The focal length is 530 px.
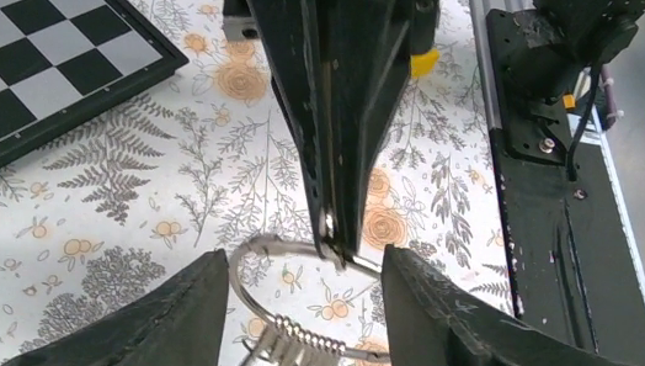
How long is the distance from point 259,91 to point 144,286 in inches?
7.64

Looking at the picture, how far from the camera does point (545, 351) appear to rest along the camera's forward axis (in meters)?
0.076

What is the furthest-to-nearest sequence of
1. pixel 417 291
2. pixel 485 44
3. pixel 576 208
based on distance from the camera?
pixel 485 44
pixel 576 208
pixel 417 291

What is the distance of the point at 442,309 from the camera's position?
0.095m

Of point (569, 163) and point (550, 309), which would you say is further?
point (569, 163)

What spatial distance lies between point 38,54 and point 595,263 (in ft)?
1.561

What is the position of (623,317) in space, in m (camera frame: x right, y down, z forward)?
(0.244, 0.109, 0.429)

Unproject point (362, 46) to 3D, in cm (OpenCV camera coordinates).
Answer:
(1.0, -3.6, 14.0)

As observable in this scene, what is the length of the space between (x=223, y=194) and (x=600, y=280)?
0.318m

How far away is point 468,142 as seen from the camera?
48.9 cm

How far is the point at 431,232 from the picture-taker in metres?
0.427

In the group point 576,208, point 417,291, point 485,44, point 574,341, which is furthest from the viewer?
point 485,44

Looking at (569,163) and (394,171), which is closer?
(394,171)

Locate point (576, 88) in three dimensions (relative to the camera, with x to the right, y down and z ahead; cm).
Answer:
(26.5, -9.9, 55.8)

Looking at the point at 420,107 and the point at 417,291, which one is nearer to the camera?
the point at 417,291

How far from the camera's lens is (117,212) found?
364 millimetres

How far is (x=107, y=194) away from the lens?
0.369 meters

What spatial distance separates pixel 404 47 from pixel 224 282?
10.0 cm

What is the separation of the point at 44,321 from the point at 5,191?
3.81 inches

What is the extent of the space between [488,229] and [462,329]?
376mm

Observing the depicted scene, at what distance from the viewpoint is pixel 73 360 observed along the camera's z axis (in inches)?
2.70

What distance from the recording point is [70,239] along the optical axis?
346 mm

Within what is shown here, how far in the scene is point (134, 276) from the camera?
1.129 feet
